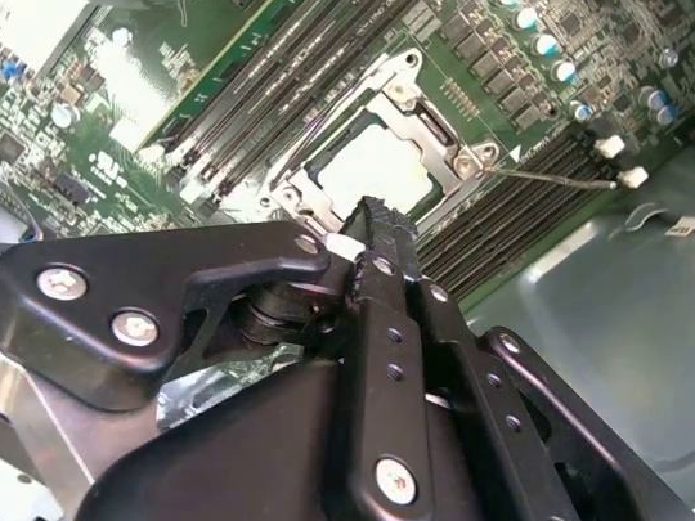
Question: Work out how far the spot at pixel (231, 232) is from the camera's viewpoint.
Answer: About 101 mm

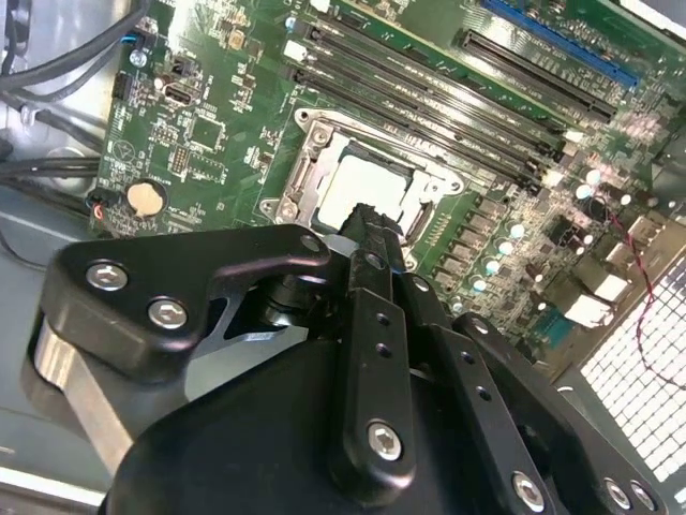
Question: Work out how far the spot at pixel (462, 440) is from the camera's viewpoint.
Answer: About 74 mm

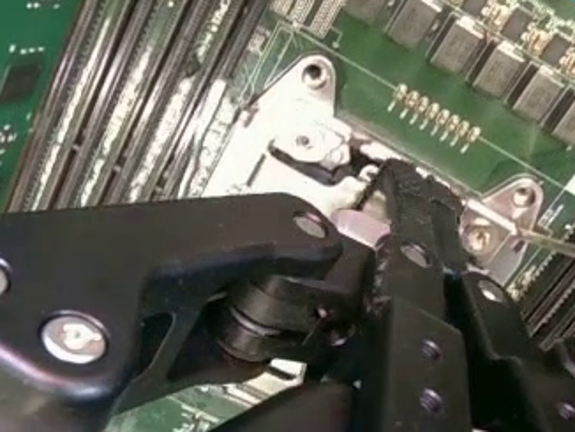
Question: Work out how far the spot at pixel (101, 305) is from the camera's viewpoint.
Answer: About 77 mm

